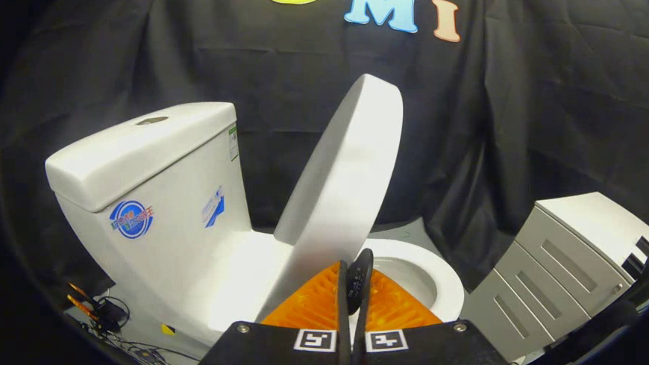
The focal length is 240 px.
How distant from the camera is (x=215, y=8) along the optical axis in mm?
688

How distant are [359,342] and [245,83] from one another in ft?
3.27

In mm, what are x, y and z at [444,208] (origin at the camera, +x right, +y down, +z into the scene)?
(624, 169, 1176)

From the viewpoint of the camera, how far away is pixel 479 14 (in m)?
0.83

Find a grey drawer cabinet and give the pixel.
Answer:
[562,266]

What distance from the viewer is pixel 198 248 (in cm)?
28.7

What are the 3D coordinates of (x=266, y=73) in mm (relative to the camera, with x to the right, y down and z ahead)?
(-243, -485, 863)

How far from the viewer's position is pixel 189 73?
2.617 ft

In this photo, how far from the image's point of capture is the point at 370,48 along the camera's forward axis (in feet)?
2.91

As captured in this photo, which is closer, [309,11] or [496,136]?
[309,11]

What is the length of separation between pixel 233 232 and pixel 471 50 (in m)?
1.38

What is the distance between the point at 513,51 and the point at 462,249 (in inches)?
46.90

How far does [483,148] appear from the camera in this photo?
3.361 feet

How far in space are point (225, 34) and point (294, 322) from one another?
107.3 centimetres

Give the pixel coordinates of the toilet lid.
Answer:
(344, 180)

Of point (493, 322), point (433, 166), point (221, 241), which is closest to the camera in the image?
point (221, 241)

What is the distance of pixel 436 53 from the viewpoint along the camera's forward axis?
0.94 metres

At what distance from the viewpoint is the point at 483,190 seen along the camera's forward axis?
3.432 feet

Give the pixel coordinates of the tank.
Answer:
(151,184)

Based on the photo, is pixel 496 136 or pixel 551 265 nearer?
pixel 551 265
